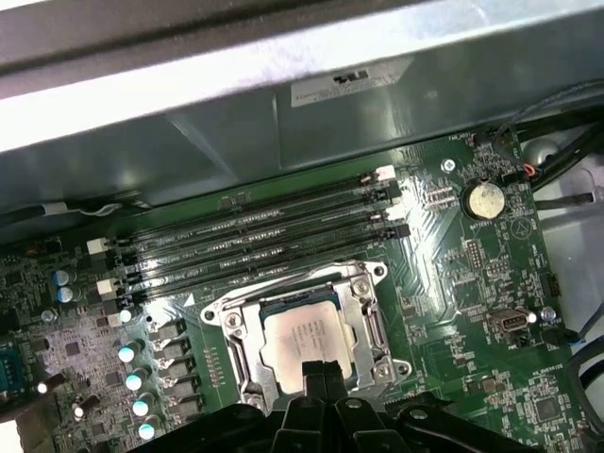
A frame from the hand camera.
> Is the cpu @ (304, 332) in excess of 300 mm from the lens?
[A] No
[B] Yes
A
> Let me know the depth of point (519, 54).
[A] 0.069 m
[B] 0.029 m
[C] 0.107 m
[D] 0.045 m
C
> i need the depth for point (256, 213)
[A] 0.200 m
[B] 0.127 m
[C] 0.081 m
A
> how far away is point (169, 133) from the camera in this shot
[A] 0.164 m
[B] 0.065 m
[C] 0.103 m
C
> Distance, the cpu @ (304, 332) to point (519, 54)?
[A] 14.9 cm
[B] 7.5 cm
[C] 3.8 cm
A
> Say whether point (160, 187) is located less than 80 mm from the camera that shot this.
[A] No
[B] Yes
A
